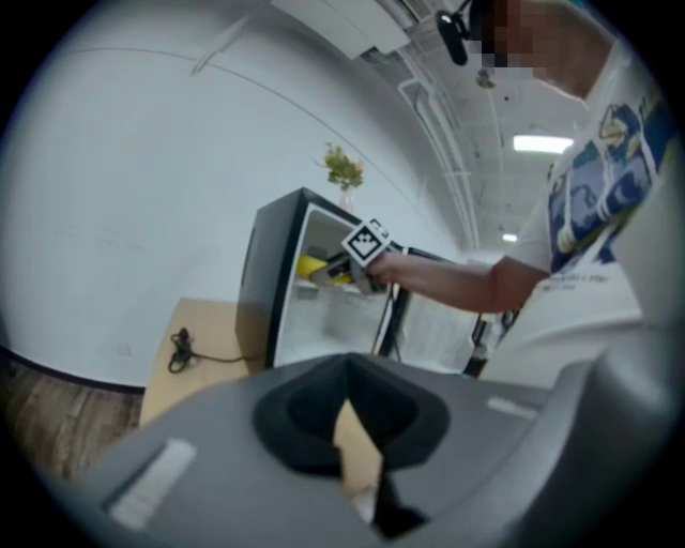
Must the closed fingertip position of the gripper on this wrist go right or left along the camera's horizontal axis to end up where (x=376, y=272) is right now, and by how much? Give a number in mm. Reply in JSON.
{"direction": "right", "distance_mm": 62}

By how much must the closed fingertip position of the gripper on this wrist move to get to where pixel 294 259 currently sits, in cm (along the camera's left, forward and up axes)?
(9.5, 17.5, 8.0)

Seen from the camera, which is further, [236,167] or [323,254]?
[236,167]

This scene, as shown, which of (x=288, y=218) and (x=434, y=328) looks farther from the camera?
(x=434, y=328)

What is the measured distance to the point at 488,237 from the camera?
141.80 inches

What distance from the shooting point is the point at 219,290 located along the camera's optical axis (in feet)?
2.588

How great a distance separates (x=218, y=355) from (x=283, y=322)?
1.088 feet

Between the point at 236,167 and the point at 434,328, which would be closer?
the point at 434,328

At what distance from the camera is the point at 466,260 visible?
4136 millimetres

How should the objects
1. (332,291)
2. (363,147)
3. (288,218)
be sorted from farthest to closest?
(363,147), (332,291), (288,218)

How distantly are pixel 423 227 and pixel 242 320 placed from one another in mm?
2519

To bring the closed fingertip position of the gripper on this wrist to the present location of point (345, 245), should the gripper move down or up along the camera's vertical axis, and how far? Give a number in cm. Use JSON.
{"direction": "up", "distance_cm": 11.0}

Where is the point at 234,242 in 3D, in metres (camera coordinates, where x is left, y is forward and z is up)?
(0.603, 0.796, 0.177)

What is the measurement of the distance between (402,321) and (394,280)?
24.8 centimetres

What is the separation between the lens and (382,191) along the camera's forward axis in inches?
58.84

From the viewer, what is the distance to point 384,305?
1.793 feet

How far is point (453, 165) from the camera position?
5.493ft

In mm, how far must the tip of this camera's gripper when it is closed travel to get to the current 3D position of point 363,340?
519

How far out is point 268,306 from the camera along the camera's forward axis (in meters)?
0.292

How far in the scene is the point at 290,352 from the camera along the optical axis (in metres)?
0.478

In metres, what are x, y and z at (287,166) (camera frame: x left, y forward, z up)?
(0.350, 0.878, 0.680)

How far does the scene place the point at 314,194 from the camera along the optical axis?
284 mm

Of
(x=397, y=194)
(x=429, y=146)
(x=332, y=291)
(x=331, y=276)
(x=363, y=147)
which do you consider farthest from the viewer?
(x=429, y=146)

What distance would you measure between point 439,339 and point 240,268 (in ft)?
3.440

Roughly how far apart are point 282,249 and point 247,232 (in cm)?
73.1

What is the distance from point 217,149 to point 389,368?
3.688ft

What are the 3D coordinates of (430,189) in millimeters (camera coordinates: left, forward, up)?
(-1418, 2246, 1361)
